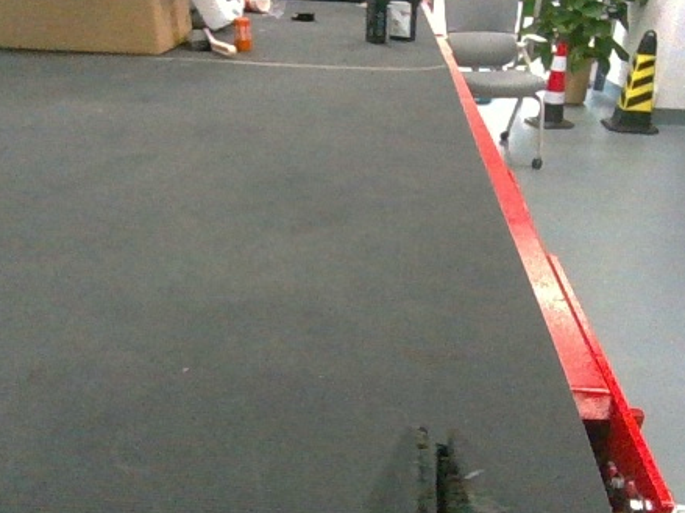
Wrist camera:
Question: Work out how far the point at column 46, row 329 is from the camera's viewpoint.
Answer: ~0.512 m

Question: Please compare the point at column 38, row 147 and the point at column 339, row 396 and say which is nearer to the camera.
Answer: The point at column 339, row 396

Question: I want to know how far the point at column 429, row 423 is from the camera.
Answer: ~0.417 m

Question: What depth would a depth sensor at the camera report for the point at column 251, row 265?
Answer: ~0.618 m

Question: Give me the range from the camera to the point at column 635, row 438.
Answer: ~0.403 m

